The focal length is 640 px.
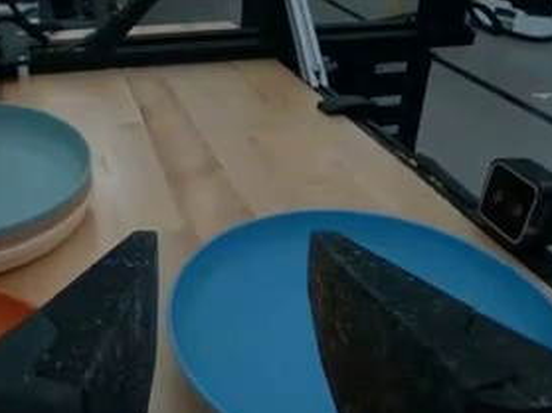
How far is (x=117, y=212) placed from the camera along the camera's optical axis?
0.46m

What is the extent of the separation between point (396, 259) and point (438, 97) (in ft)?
9.14

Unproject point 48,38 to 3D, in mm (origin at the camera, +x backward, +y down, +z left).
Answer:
(-734, -203, 275)

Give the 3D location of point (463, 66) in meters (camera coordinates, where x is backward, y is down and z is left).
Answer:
(-3.494, -0.747, -0.976)

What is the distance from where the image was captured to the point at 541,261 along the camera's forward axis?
436 millimetres

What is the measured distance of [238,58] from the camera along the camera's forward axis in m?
0.79

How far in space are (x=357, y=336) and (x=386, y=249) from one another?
1.082 ft

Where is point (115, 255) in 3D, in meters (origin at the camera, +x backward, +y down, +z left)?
(-0.091, 0.007, 0.023)

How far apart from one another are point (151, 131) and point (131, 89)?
0.12 meters

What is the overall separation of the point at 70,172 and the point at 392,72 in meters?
0.53

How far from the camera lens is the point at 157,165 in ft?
1.73

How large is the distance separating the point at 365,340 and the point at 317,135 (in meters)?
0.52

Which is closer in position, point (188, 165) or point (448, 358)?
point (448, 358)

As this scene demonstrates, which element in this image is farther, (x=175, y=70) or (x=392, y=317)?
(x=175, y=70)

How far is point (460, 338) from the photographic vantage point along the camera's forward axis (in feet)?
0.24

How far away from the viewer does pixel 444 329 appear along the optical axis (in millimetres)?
75

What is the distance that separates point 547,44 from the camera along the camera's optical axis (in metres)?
3.96

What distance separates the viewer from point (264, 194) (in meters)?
0.50

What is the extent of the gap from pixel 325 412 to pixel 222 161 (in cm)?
27.6

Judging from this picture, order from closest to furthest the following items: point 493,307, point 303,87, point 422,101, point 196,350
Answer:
point 196,350 < point 493,307 < point 303,87 < point 422,101

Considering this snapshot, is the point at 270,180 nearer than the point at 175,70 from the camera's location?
Yes

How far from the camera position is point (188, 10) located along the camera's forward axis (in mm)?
3392

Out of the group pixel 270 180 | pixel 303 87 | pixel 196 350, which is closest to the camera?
pixel 196 350
